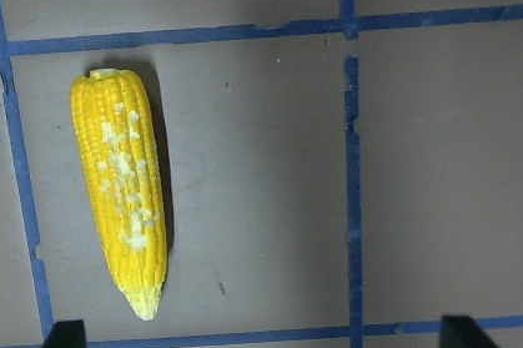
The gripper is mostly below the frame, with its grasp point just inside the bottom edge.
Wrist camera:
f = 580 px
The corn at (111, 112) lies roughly 9 in from the fingertips.
